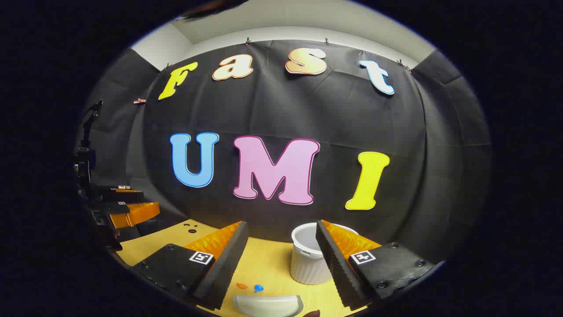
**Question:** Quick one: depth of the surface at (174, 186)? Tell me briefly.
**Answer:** Estimated at 24.5 in.

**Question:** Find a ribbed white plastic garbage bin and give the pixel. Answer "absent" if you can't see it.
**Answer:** (305, 259)

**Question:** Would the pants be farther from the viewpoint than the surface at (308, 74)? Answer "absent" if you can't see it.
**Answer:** absent

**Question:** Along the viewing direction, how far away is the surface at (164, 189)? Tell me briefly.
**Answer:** I'd say 24.9 in.

